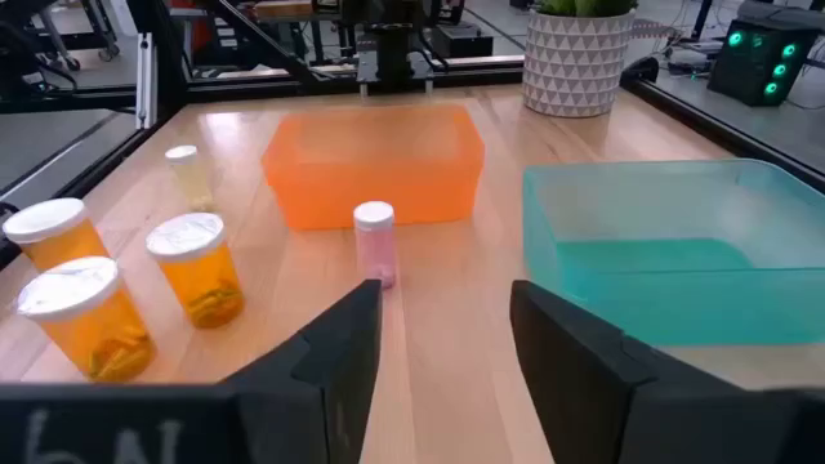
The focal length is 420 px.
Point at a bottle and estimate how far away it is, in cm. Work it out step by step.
Location: (374, 214)
Edge pixels: (356, 245), (393, 244)
Size in pixels = √((393 - 356)² + (245 - 244)²) = 37 px
Physical size ≈ 2.6 cm
Depth = focal length × physical size / size in pixels = 420 × 2.6 / 37 = 29.5 cm
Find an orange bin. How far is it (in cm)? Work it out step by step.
Location: (353, 166)
Edge pixels: (266, 172), (482, 159)
Size in pixels = √((482 - 266)² + (172 - 159)²) = 216 px
Physical size ≈ 17.3 cm
Depth = focal length × physical size / size in pixels = 420 × 17.3 / 216 = 33.6 cm
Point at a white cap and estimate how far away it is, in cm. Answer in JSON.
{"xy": [79, 284], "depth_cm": 22.0}
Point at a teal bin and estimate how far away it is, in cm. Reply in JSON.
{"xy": [677, 245], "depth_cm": 33.9}
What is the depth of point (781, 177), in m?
0.292
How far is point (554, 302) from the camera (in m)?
0.091
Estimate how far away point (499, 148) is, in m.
0.503
